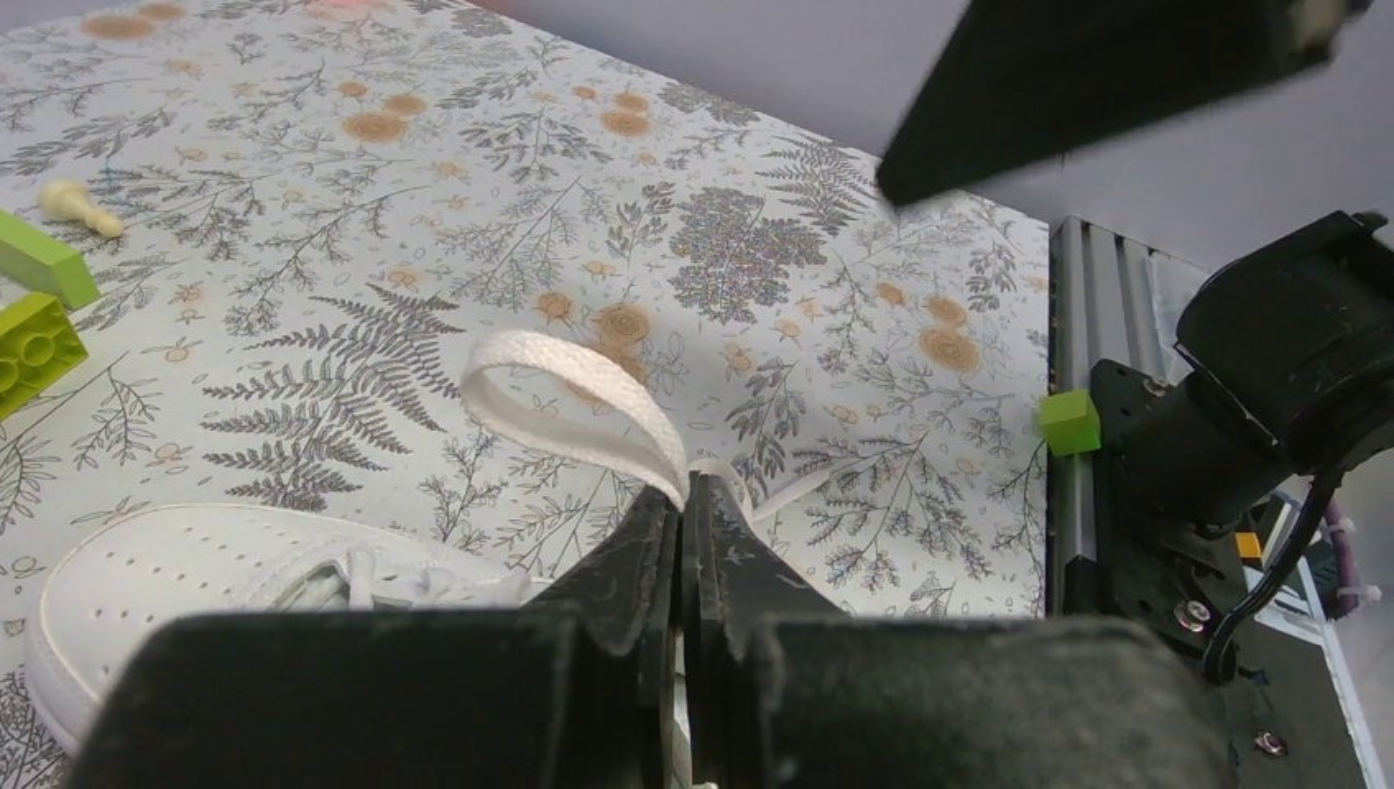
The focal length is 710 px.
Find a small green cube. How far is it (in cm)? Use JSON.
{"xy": [1072, 436], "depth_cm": 38.7}
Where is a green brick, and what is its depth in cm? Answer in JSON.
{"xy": [41, 262], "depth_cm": 30.0}
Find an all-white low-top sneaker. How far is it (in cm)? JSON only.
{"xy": [186, 559], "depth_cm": 19.2}
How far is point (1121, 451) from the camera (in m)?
0.373
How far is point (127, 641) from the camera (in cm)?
17.7
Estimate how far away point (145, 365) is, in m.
0.303
